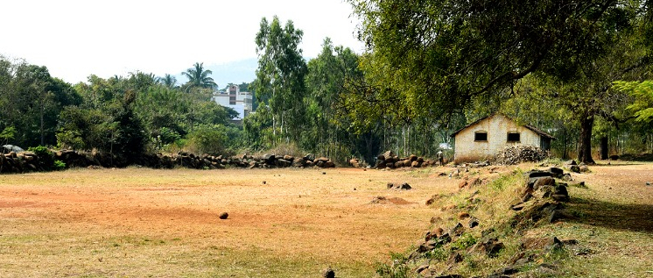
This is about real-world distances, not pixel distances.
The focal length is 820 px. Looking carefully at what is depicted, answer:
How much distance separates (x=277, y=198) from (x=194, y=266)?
13.6 m

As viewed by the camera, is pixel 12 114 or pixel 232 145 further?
pixel 232 145

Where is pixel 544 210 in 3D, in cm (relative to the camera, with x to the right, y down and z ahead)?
(347, 112, 1296)

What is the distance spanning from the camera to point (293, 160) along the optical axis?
5693cm

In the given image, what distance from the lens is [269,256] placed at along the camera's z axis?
1254 centimetres

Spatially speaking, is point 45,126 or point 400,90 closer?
point 400,90

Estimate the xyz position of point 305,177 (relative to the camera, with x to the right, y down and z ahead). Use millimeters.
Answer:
(-1081, 1946, 41570)

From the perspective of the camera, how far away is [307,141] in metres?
67.7

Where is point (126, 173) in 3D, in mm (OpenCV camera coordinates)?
(-10256, 1739, 42167)

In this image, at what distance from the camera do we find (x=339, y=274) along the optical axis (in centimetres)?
1113

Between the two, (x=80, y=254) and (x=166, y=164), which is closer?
(x=80, y=254)

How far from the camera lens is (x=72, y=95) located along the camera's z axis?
7176 centimetres

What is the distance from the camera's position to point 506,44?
1250cm

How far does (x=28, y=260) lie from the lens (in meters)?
11.6

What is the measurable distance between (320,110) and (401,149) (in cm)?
1405

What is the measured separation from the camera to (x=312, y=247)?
13.6 m

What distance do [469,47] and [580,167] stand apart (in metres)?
20.8

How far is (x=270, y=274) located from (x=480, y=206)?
27.6 ft

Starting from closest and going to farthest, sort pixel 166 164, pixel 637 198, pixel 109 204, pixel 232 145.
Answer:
pixel 637 198, pixel 109 204, pixel 166 164, pixel 232 145

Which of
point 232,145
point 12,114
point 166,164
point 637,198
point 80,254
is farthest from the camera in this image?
point 232,145

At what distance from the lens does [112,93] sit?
7319 cm

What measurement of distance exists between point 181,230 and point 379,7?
18.7 feet

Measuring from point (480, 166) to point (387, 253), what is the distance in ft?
110
